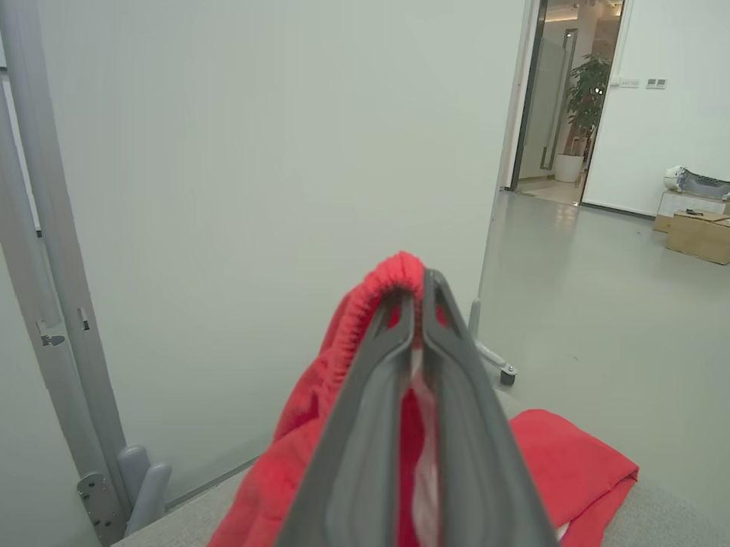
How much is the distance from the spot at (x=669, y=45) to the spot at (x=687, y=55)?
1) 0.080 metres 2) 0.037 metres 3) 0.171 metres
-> 3
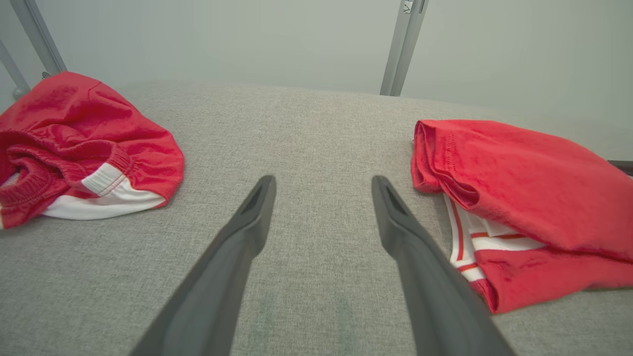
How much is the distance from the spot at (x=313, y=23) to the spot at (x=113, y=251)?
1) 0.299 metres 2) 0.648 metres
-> 2
